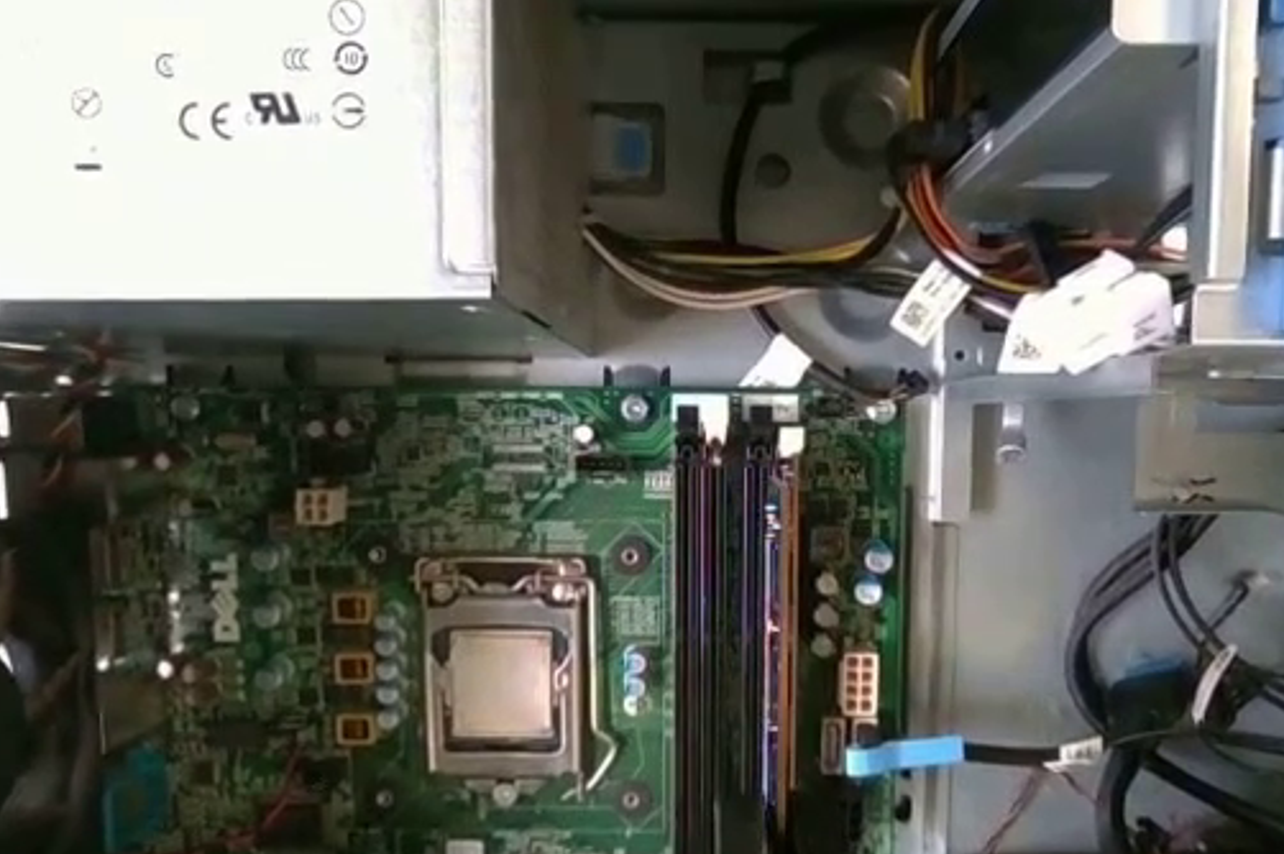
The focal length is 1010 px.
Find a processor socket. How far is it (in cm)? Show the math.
Position in the image: (510, 630)
Opposite edges: (504, 557), (509, 777)
Size in pixels = √((509 − 504)² + (777 − 557)²) = 220 px
Real size ≈ 6.6 cm
Depth = focal length × real size ÷ size in pixels = 1010 × 6.6 ÷ 220 = 30.3 cm
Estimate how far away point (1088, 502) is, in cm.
31.6
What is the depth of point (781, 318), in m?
0.302
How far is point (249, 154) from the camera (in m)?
0.150
